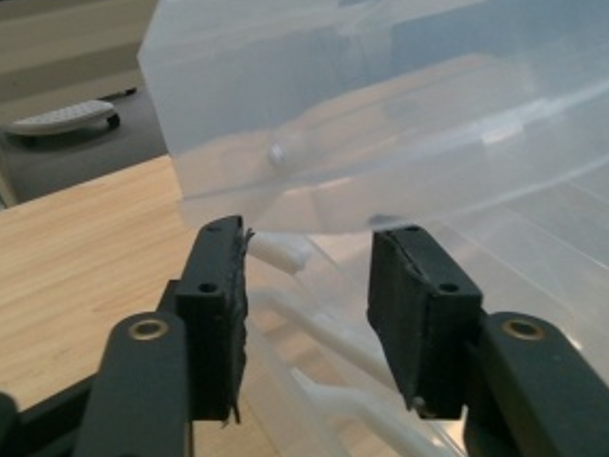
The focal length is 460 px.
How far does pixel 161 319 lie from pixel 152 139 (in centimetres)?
176.7

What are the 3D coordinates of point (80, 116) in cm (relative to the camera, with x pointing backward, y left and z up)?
(-166.7, 84.6, 42.4)

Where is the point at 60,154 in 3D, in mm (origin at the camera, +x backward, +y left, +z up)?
(-1638, 906, 275)

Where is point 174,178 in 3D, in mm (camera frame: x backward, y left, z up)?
(-458, 132, 51)

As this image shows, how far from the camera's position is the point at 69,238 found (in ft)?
1.265

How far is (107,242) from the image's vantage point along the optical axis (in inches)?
14.99

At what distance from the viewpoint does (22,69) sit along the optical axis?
3.733 ft

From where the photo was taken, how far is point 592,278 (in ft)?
1.064

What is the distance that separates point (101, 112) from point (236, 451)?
1758 millimetres

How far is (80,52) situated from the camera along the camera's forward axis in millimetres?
1203

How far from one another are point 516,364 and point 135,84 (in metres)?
1.448

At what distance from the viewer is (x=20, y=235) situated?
15.26 inches

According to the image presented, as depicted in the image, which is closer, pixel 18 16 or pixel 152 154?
pixel 18 16

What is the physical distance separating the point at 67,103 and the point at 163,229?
1071 millimetres

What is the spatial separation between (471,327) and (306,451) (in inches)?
7.86

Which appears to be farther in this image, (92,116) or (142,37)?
(92,116)

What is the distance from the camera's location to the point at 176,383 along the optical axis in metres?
0.058

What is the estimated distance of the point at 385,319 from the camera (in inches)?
3.71

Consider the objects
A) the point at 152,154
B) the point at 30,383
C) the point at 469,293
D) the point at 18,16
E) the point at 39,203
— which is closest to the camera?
the point at 469,293

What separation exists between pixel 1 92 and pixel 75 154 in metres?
0.511

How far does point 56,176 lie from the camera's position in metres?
1.531

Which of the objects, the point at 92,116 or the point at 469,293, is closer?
the point at 469,293

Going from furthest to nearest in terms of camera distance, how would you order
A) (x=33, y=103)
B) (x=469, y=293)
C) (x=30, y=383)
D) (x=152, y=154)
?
(x=152, y=154)
(x=33, y=103)
(x=30, y=383)
(x=469, y=293)
